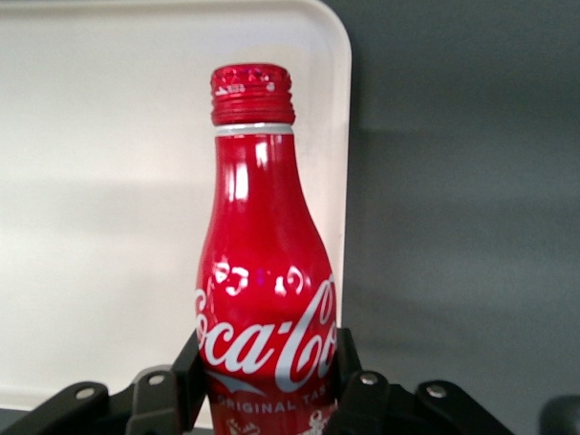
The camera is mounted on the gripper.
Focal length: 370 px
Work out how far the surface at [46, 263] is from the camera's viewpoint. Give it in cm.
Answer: About 25.5 centimeters from the camera.
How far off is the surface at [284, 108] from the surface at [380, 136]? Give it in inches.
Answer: approx 5.0 inches
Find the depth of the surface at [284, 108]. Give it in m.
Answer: Close to 0.108 meters.
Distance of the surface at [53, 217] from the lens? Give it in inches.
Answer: Depth: 9.8 inches.
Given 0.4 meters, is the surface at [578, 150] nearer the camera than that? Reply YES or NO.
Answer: YES
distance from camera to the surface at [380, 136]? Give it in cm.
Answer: Around 22.1 centimeters.
